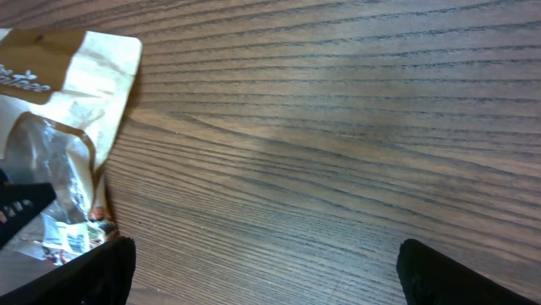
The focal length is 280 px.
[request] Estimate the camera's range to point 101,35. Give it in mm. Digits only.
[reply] 207
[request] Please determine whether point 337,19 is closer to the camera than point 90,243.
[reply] yes
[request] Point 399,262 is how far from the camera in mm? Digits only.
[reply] 95
